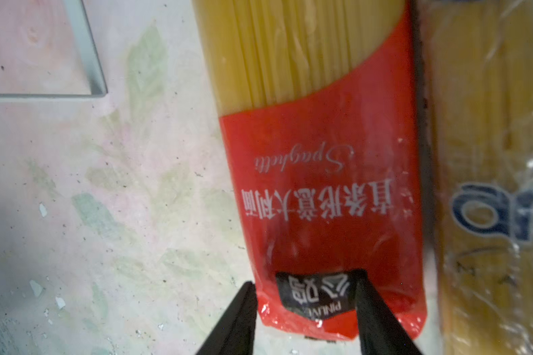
Work out how far the gripper fingertips are from the wide PASTATIME bag seen at x=304, y=24. I need it in centimeters. No need to be exact. -> 9
